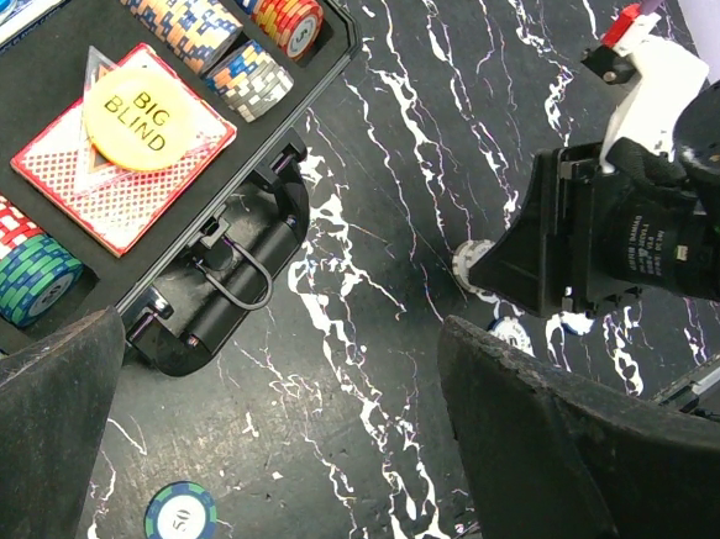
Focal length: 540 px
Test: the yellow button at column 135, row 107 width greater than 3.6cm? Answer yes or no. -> Yes
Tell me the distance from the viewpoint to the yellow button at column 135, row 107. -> Approx. 24.7cm
